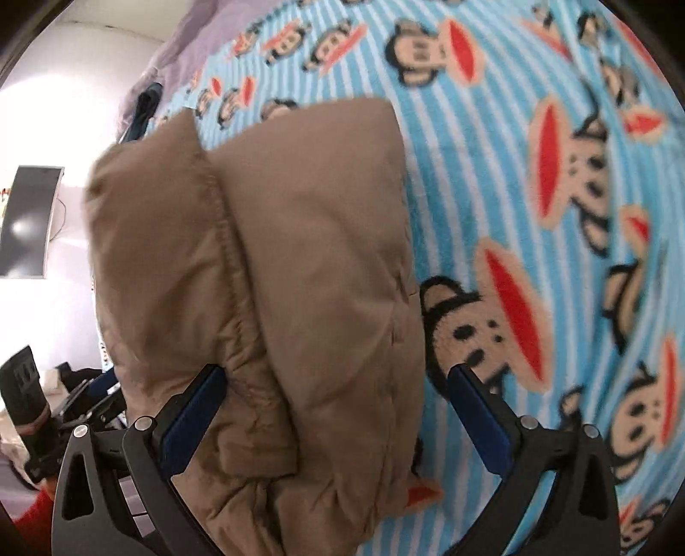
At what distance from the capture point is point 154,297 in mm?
90

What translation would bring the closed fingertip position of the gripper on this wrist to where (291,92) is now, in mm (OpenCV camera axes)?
(-42, -220, 60)

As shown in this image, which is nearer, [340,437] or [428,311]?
[340,437]

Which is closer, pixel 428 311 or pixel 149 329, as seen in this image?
pixel 149 329

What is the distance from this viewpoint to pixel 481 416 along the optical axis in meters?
0.075

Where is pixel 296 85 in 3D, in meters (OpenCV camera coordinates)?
(-0.036, -0.190, 0.186)

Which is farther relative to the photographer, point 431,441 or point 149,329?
point 431,441

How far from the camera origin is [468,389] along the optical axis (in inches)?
3.50

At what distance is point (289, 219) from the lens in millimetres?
89

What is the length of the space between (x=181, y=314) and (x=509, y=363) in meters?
0.152

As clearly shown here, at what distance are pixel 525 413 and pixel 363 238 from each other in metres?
0.122

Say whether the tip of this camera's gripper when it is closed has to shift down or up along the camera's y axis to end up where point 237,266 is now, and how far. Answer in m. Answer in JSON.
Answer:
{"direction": "up", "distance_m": 0.047}

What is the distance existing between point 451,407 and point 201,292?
0.134 metres

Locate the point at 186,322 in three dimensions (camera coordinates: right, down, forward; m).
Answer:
(-0.060, 0.012, 0.094)

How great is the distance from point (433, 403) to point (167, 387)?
0.138 m

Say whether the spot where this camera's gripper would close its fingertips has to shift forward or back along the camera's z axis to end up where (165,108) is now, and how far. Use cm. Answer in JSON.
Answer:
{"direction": "forward", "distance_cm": 25.4}

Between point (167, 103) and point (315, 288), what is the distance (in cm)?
63.0

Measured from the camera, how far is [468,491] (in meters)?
0.112

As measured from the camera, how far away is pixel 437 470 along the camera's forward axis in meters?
0.125

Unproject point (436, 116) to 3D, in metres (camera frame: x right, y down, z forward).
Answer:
(0.059, -0.102, 0.120)

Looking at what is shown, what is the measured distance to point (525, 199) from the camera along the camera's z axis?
0.100 m

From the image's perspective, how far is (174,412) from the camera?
0.237 feet

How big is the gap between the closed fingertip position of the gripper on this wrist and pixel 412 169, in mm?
113

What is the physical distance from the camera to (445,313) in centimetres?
12.6

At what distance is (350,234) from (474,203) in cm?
7.5
